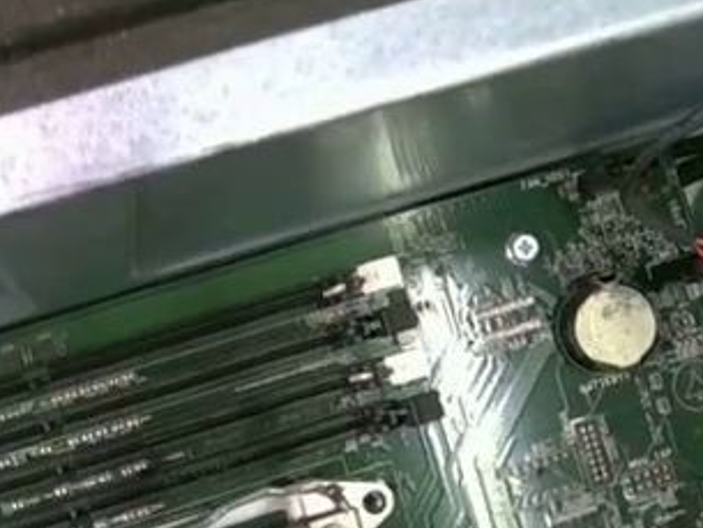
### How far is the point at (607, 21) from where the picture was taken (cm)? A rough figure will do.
About 7cm

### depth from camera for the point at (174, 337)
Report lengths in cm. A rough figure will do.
About 21cm

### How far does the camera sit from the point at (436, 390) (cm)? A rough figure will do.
About 22cm

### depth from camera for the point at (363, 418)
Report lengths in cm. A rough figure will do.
About 21cm

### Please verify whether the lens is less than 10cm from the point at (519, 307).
No

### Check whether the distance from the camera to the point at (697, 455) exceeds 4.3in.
Yes

